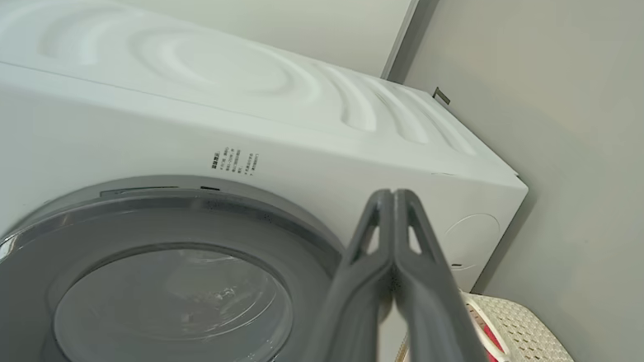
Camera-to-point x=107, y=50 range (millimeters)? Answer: It's about 399 millimetres away.
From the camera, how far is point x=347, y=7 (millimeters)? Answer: 811 millimetres from the camera.
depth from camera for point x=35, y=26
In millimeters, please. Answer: Roughly 400 millimetres from the viewpoint.
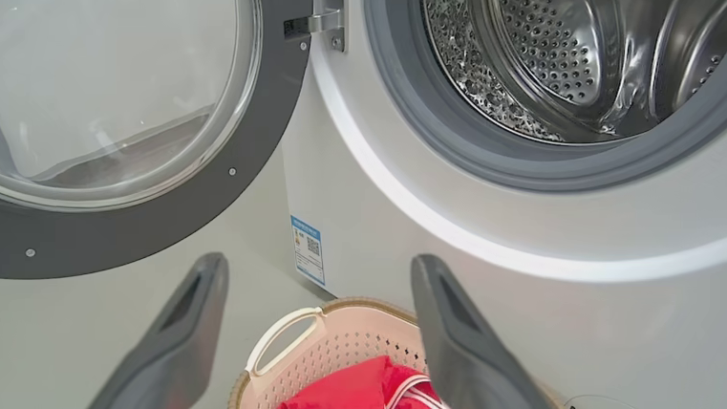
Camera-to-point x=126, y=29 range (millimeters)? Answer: It's about 337 millimetres away.
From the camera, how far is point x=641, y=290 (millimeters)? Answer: 382 millimetres from the camera.
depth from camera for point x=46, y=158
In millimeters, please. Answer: Roughly 327 millimetres from the viewpoint.
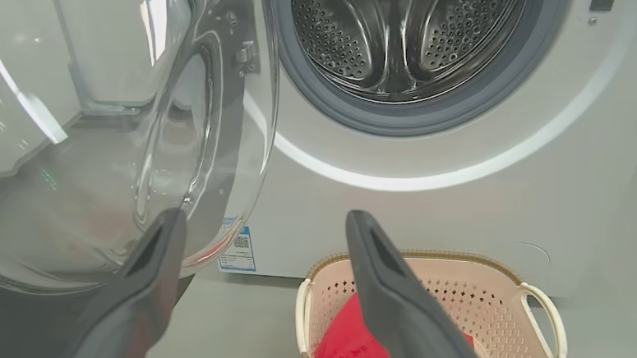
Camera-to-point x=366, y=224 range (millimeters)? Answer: It's about 93 millimetres away.
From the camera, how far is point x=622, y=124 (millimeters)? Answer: 475 millimetres from the camera.
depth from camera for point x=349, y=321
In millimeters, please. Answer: Roughly 521 millimetres from the viewpoint.
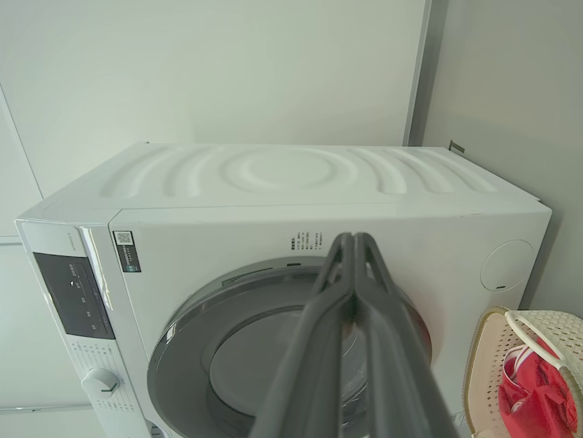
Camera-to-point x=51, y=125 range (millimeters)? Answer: It's about 822 millimetres away.
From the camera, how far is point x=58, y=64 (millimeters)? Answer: 757 millimetres from the camera.
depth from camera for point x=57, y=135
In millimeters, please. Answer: Roughly 835 millimetres from the viewpoint.
